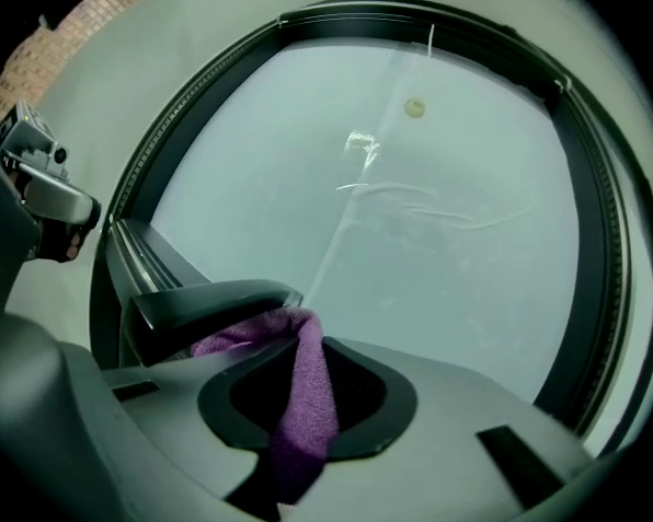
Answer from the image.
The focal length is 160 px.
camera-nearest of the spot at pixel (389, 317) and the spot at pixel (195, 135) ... The spot at pixel (389, 317).
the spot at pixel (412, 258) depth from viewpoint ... 16.1 cm.
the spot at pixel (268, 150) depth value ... 21.2 cm.
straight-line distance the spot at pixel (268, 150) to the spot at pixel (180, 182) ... 22.3 cm.
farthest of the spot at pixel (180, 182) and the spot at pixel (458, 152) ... The spot at pixel (180, 182).
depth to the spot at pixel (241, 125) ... 23.6 cm.
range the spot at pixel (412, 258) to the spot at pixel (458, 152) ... 15.8 cm.
